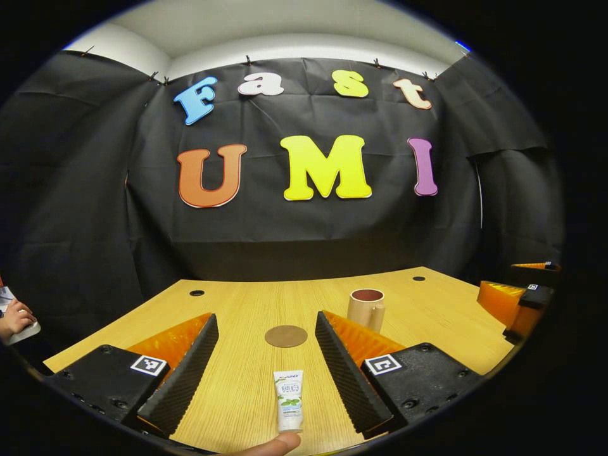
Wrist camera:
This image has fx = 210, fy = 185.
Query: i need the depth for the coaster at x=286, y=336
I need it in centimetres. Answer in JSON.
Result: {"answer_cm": 35.6}
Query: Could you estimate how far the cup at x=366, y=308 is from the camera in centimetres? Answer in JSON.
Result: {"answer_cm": 33.2}
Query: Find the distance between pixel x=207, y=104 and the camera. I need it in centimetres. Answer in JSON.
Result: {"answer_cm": 68.1}
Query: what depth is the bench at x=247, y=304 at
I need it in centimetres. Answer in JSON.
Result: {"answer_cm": 50.0}
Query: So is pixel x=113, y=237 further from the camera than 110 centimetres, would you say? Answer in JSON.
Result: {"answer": false}
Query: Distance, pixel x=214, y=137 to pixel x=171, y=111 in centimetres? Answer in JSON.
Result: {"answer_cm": 31.4}
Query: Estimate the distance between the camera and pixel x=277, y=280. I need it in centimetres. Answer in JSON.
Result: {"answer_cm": 72.2}
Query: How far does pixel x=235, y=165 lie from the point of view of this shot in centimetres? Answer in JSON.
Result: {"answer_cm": 69.7}
